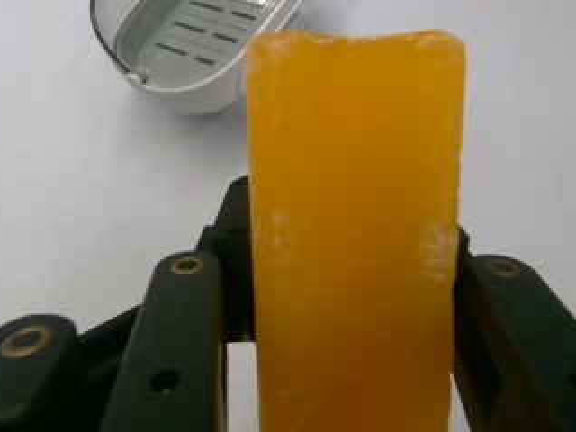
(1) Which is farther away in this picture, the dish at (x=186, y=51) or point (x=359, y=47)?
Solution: Farther: the dish at (x=186, y=51)
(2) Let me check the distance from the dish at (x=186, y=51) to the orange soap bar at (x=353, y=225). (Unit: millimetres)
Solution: My estimate is 173 millimetres.
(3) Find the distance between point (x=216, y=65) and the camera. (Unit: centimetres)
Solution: Its depth is about 19.1 centimetres.
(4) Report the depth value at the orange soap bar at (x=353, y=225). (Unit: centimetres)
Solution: Around 6.9 centimetres.
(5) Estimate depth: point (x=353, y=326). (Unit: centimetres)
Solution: Its depth is about 7.2 centimetres.
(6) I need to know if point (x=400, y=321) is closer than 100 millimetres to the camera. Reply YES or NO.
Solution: YES
